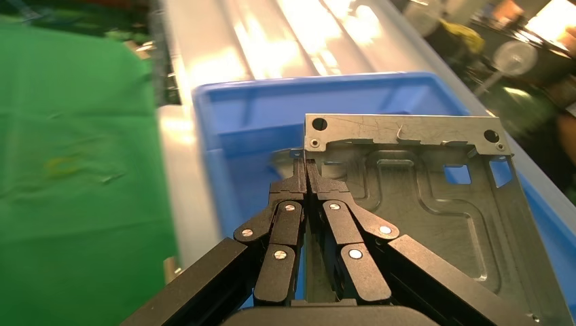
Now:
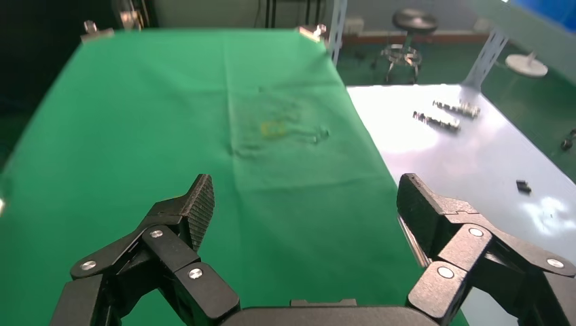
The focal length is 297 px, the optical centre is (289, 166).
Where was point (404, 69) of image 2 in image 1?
hidden
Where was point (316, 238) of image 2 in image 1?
[78, 286]
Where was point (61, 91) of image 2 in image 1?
out of view
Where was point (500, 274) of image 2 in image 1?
on the gripper
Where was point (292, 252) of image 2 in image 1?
[47, 305]
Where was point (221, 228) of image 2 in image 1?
out of view
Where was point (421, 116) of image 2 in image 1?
hidden
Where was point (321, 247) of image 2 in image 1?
[81, 295]
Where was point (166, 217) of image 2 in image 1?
on the gripper
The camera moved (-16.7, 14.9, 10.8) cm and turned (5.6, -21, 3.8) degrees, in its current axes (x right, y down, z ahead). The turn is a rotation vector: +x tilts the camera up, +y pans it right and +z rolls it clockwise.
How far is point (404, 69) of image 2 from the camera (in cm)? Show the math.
Match in image 1: hidden, so can't triangulate
Depth ≈ 248.0 cm
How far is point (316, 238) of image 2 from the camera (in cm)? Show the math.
Match in image 1: (78, 286)
Lens distortion: small
Without the rotation = (78, 286) rotated by (-5.6, 21, -3.8) degrees = (215, 308)
Shift in x = 215 - 316 = -101 px
Pixels from centre = 215 - 289 = -74 px
Depth = (focal length × move right - pixels from centre × move ahead) / shift = (297 × (-16.7) - (-74) × 10.8) / (-101) = (-4959.9 - (-799.2)) / (-101) = -4160.7 / (-101) = 41.2 cm
